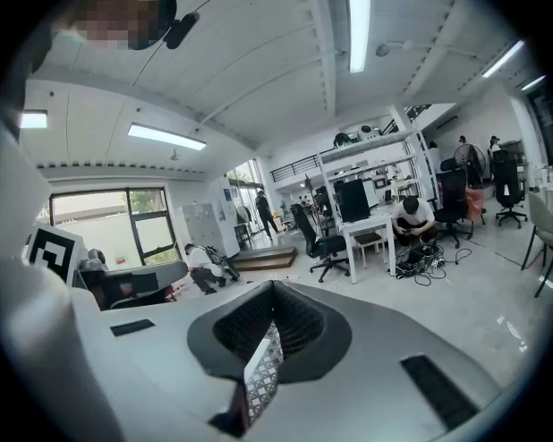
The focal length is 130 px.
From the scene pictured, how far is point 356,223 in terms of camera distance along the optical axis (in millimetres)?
1393

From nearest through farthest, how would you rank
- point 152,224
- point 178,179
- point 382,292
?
point 382,292 < point 152,224 < point 178,179

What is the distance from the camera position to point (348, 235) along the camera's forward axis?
140.6cm

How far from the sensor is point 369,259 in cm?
178.7

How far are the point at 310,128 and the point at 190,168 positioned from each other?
3.031m

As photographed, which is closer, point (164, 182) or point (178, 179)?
point (164, 182)

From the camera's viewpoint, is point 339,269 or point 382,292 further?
point 339,269

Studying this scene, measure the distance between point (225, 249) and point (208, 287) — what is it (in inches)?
55.86

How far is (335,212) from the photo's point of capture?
2145mm

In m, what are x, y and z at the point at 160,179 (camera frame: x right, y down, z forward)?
(-2.673, -0.943, 2.467)

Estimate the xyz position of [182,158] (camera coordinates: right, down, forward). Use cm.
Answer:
(-203.4, -134.1, 242.5)

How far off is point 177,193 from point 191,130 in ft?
5.603

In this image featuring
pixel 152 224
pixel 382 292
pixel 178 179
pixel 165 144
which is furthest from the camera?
pixel 178 179

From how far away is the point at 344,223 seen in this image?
155.5cm

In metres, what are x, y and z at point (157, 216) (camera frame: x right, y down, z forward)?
(-2.728, -0.075, 2.521)

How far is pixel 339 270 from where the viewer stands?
1.842 metres

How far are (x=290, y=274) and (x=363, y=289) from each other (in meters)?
1.212

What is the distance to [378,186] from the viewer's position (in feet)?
6.409

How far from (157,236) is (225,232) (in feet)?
5.479

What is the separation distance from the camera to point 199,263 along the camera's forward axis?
6.615 ft

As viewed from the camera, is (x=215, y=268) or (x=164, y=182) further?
(x=164, y=182)

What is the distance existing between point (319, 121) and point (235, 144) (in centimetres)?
185.2

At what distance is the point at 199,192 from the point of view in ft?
11.266
